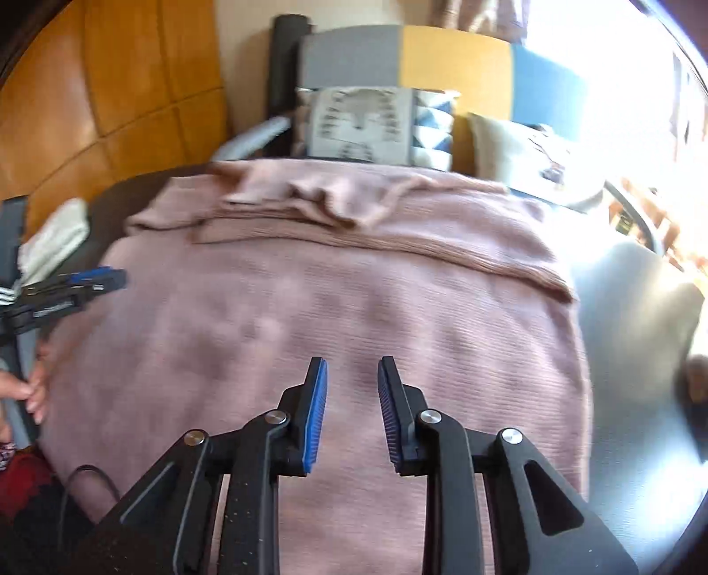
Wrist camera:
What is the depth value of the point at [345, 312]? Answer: 18.3 centimetres
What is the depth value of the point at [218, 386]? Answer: 14.6 centimetres
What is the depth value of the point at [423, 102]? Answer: 62.6 centimetres
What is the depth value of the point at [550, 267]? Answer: 20.2 centimetres
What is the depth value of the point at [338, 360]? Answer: 15.9 centimetres
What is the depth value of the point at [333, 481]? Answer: 11.4 centimetres
